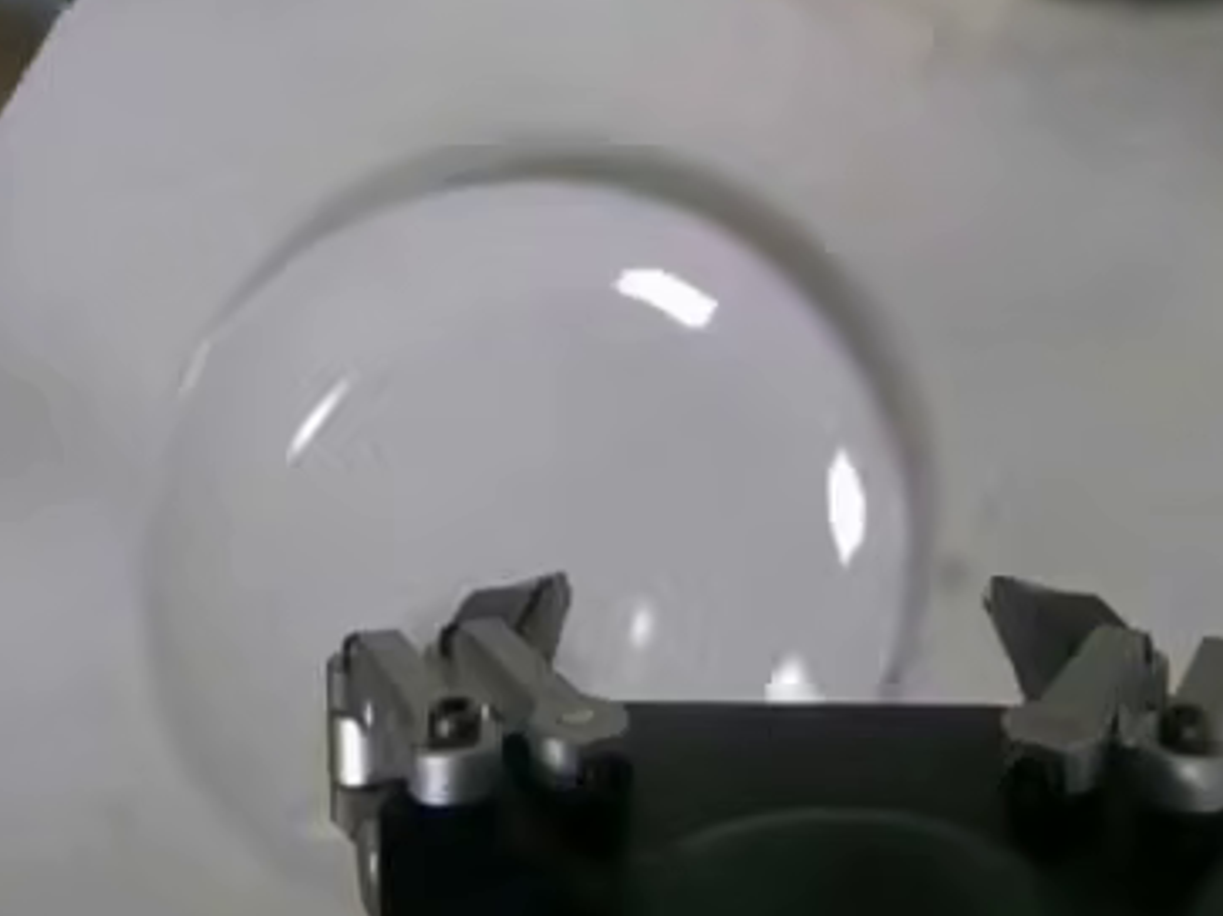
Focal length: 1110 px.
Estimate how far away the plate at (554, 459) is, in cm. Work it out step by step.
Physical size ≈ 29.5 cm
Edge pixels: (157, 566), (867, 392)
Size in the image = sqrt((867 - 157)^2 + (566 - 392)^2) = 731 px
Depth = focal length * physical size / size in the image = 1110 * 29.5 / 731 = 44.8 cm
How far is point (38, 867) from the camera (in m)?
0.443
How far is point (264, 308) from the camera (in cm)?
43.7
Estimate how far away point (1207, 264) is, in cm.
50.8
